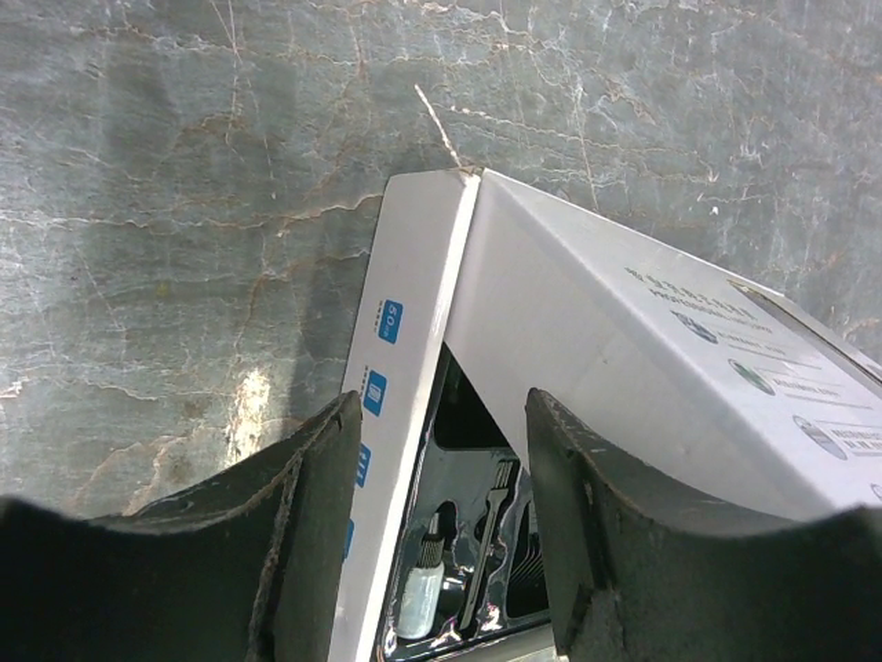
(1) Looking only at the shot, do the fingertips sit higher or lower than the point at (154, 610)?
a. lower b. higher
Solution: b
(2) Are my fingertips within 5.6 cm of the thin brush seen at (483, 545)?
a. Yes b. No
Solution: b
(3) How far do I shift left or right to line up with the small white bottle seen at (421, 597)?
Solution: Left by 1.0 cm
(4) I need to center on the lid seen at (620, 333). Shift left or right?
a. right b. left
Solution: a
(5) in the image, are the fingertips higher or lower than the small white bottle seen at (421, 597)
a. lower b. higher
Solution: b
